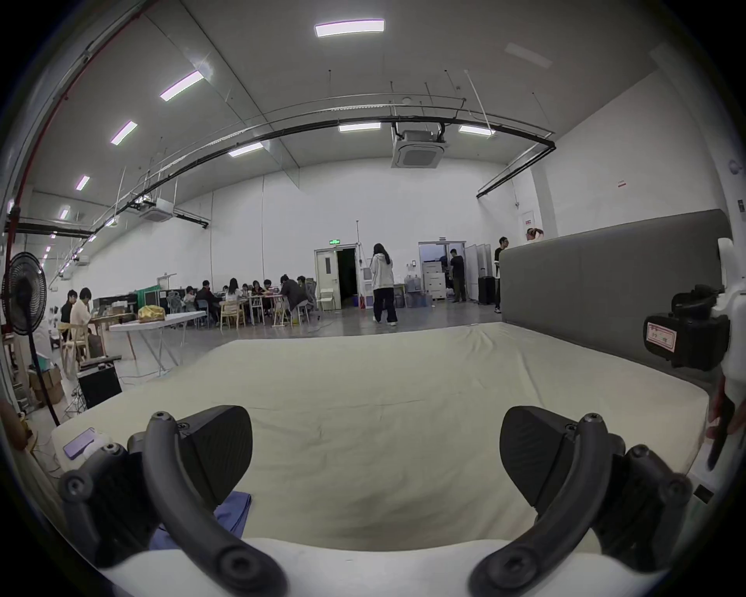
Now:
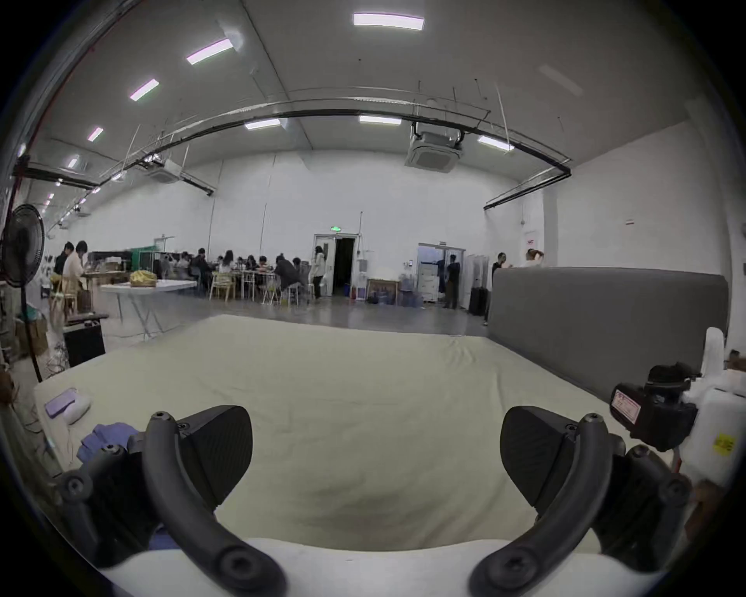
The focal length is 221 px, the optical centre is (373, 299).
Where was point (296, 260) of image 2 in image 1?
[301, 278]
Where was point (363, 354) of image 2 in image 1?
[382, 357]
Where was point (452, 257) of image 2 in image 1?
[453, 251]
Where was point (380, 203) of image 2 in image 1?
[374, 209]
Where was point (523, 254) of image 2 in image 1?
[522, 235]
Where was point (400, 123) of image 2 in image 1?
[380, 126]
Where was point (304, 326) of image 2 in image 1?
[316, 339]
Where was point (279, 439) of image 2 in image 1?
[307, 453]
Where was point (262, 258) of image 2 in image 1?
[267, 281]
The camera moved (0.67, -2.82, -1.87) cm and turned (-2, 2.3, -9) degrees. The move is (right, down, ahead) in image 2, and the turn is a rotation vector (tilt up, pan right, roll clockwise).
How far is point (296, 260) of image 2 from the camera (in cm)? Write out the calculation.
Same point in image 1: (301, 278)
Lens distortion: small
Corrected for the turn = (301, 278) rotated by (2, -2.3, 9) degrees = (296, 258)
Disparity in y = 258 - 260 = -2 px, too small to triangulate
Depth by eye: about 538.9 cm
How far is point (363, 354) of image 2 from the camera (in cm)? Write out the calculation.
Same point in image 1: (382, 357)
Lens distortion: small
Corrected for the turn = (382, 357) rotated by (2, -2.3, 9) degrees = (365, 349)
Disparity in y = 349 - 354 = -5 px, too small to triangulate
Depth by eye: about 100.8 cm
